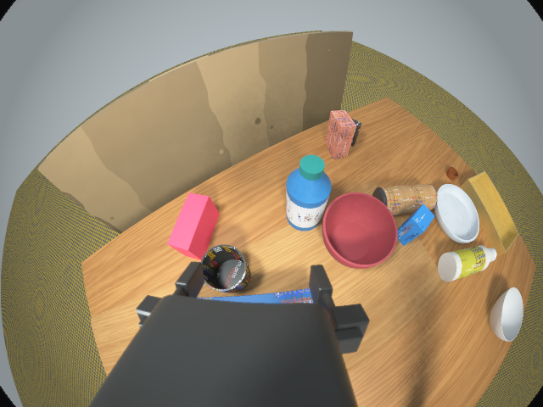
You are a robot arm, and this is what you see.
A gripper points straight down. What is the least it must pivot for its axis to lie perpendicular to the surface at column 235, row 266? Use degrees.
0

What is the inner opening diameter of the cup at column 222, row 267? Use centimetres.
6

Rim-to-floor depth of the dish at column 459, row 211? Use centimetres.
2

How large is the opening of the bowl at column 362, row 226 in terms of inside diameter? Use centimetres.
11

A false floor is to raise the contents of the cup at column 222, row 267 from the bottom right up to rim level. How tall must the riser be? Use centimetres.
6

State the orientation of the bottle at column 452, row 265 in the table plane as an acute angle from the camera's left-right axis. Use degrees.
1

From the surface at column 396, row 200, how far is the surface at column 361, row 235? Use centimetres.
9

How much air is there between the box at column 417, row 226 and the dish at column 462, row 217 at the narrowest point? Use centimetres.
6

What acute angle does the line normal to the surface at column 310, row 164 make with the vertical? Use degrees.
0

